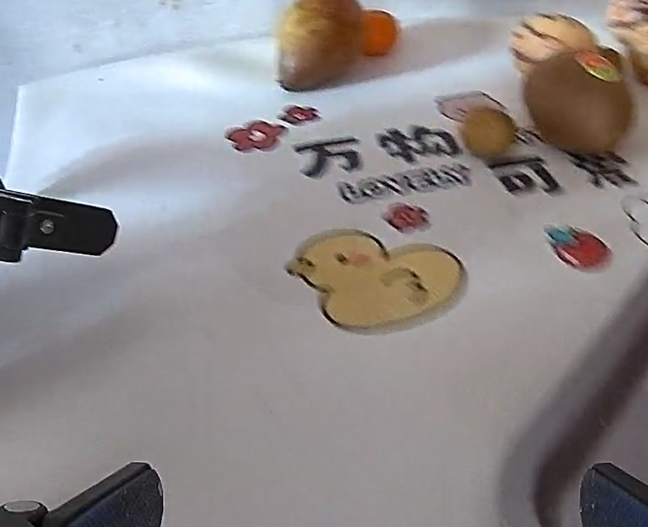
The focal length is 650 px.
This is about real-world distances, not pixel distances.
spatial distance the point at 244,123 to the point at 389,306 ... 158 mm
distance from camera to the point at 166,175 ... 325 mm
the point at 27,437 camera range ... 215 mm
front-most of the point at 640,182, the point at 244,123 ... The point at 640,182
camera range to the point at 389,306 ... 252 mm
